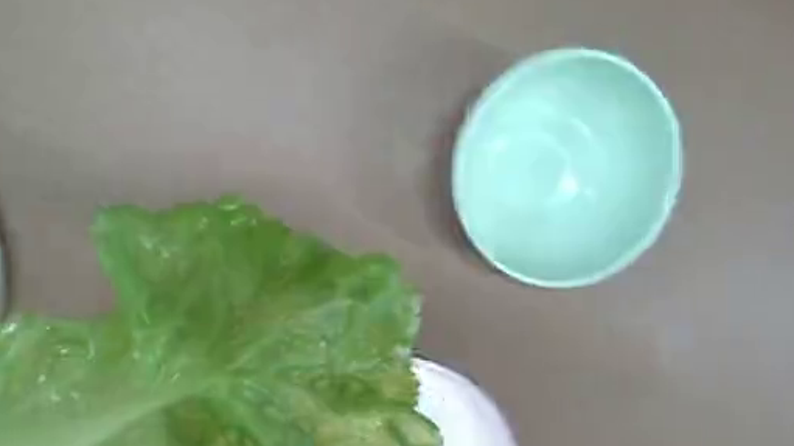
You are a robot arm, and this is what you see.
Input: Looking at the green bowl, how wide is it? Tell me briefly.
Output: Something like 12.0 centimetres.
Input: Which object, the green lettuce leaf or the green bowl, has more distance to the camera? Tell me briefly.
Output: I think the green bowl.
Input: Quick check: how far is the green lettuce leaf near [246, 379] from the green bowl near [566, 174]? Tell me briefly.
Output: About 28.1 centimetres apart.
